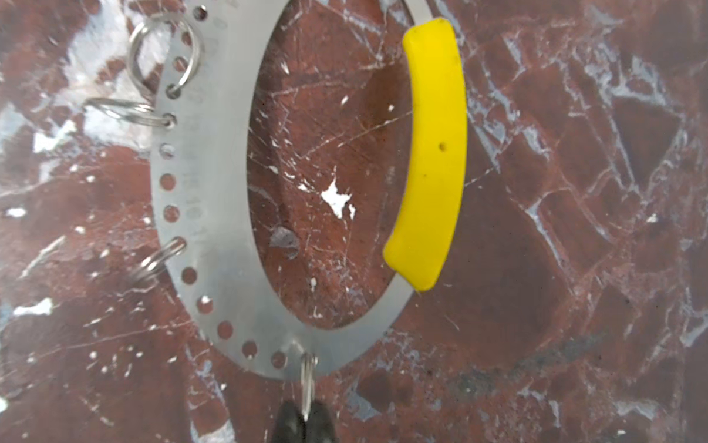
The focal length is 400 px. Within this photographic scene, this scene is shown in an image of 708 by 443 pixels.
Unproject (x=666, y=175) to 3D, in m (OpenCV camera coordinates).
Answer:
(0.149, -0.022, 0.216)

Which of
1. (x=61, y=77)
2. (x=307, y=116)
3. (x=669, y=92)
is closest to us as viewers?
(x=61, y=77)

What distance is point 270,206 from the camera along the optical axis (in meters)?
0.133

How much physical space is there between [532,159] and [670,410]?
0.163m

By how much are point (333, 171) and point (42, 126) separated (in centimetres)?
9.1

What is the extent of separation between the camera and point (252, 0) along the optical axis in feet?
0.384

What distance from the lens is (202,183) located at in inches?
4.66

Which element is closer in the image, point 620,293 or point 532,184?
point 532,184

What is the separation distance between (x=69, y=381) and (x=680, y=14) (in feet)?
0.946

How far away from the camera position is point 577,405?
0.701 feet

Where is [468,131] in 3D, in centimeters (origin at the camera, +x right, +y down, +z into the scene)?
(4.4, -3.4, 16.3)

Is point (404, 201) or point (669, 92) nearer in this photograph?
point (404, 201)

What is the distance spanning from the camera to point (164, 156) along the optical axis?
0.373 feet

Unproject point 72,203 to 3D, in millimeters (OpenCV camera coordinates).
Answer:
(-84, -5, 107)

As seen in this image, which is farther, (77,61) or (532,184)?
(532,184)

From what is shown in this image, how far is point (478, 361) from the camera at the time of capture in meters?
0.183

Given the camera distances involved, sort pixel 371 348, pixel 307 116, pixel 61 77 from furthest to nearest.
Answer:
pixel 371 348, pixel 307 116, pixel 61 77

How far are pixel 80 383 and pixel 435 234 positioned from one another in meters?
0.122

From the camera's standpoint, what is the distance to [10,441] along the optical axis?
0.362 feet

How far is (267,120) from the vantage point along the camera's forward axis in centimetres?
12.8

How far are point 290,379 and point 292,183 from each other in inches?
2.53

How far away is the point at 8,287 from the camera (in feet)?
0.339

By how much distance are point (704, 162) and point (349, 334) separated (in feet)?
0.667
